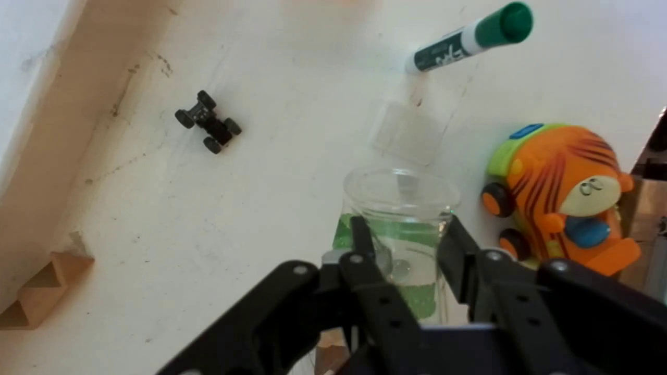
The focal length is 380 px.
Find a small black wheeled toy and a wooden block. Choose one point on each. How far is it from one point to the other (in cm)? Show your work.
Small black wheeled toy: at (221, 129), depth ≈ 25.8 cm
Wooden block: at (45, 288), depth ≈ 24.5 cm
Offset in the image plane ≈ 15.0 cm
Depth offset = 25.8 - 24.5 = 1.3 cm
Distance = √(offset in the image plane² + depth offset²) = √(15.0² + 1.3²) = 15.1 cm
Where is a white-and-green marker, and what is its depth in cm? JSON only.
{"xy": [501, 29], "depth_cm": 17.7}
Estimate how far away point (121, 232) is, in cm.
26.7
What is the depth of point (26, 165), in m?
0.248
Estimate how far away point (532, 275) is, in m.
0.123
